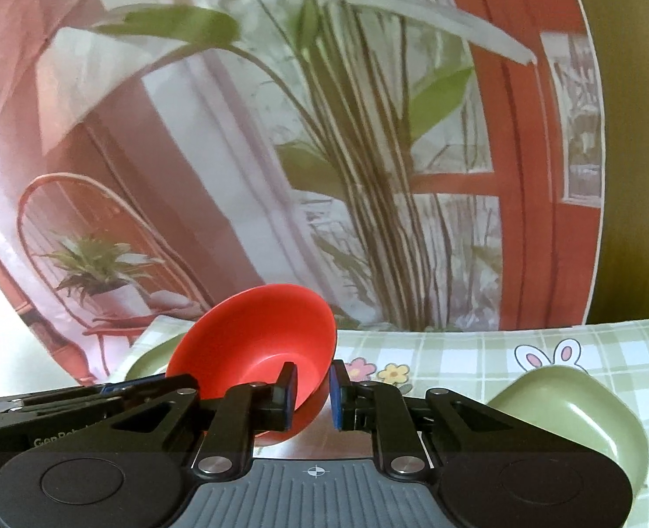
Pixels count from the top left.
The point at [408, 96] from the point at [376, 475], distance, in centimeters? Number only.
25.8
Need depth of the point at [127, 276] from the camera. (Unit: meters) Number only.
0.490
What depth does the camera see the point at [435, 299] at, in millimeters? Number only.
359
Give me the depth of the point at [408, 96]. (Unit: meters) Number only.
0.234
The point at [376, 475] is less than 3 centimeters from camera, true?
no
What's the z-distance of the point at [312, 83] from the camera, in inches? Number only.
9.7
